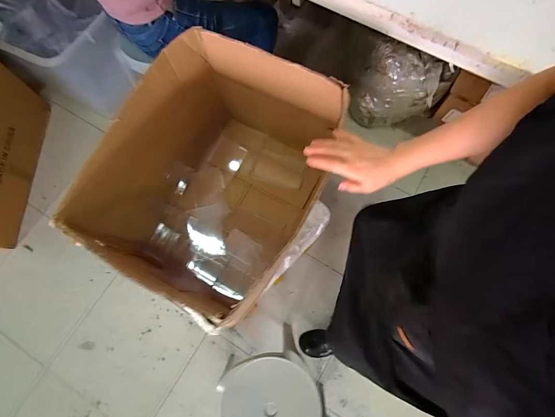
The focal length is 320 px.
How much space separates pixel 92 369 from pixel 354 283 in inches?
46.06

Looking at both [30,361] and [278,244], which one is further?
[30,361]

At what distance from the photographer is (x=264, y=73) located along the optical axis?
0.815 meters

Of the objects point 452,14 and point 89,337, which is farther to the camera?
point 89,337

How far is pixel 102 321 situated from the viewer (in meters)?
1.311

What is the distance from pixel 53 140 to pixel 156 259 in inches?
39.37

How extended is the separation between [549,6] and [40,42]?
6.242 feet

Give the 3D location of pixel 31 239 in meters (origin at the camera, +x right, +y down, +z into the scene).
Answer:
(-1.140, 0.143, 1.448)

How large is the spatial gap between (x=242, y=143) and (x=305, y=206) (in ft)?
1.095

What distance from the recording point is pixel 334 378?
1243mm

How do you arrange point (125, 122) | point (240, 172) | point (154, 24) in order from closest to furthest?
point (125, 122) < point (154, 24) < point (240, 172)

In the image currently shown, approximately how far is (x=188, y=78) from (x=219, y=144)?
0.977ft

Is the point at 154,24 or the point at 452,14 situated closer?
the point at 452,14

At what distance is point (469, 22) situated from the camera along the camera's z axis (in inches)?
29.27

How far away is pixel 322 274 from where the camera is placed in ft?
4.359

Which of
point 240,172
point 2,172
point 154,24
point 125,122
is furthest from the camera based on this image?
point 2,172

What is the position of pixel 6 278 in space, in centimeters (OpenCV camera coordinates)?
(-118.1, 30.5, 135.8)

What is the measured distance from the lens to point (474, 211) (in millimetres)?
262

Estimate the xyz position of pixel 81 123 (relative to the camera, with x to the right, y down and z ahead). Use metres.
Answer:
(-1.021, -0.443, 1.637)

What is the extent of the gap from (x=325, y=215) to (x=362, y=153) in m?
0.578

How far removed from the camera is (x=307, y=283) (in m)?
1.311

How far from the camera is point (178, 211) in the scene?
1.076 metres

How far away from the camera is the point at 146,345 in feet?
4.210
